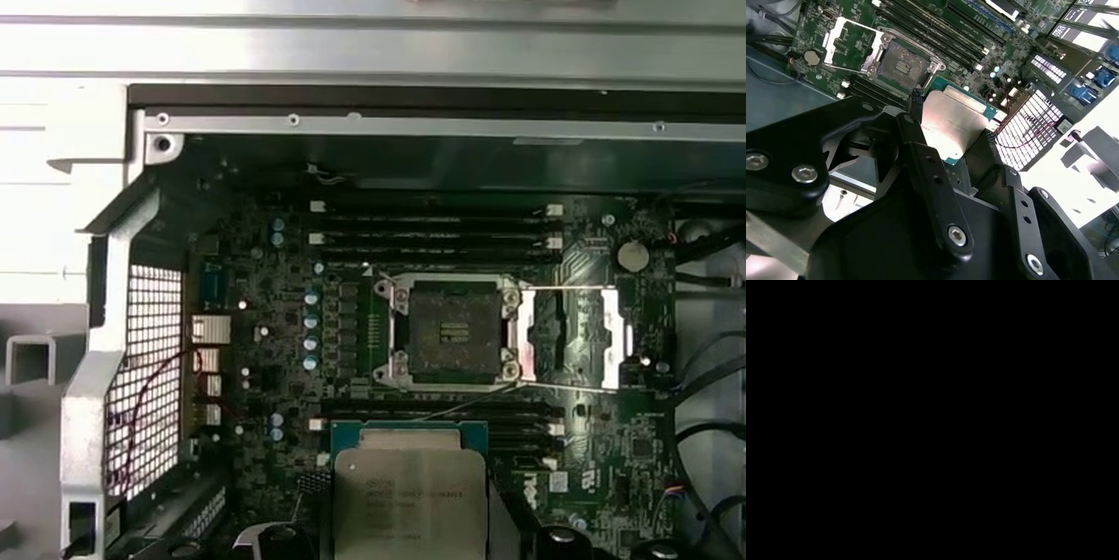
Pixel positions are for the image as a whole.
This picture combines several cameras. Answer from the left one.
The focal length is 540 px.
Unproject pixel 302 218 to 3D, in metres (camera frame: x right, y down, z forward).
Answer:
(-0.045, -0.039, 0.350)

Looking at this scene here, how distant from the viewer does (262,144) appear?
9.32 inches

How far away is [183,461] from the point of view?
0.32 metres

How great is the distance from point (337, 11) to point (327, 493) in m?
0.34

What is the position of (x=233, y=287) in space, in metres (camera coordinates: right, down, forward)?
(-0.090, 0.005, 0.351)

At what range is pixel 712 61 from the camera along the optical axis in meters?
0.37

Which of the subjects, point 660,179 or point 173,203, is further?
point 660,179

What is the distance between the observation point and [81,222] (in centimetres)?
20.9

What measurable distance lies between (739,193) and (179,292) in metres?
0.35

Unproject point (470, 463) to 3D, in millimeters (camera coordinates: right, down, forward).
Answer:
(27, 52, 152)

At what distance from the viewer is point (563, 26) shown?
376mm

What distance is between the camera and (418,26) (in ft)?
1.24

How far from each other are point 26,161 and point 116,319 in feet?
0.76

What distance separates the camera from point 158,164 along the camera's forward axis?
209 millimetres

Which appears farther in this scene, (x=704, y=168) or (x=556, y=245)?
(x=556, y=245)

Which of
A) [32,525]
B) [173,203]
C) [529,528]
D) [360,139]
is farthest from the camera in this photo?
[32,525]

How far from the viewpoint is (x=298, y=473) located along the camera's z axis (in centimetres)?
34.7

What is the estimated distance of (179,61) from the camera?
14.89 inches

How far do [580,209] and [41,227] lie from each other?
1.200 ft

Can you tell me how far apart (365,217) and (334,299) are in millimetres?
56

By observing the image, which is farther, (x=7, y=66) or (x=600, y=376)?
(x=7, y=66)

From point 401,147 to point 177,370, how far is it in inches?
7.20

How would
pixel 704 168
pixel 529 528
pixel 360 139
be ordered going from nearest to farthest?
pixel 529 528
pixel 360 139
pixel 704 168
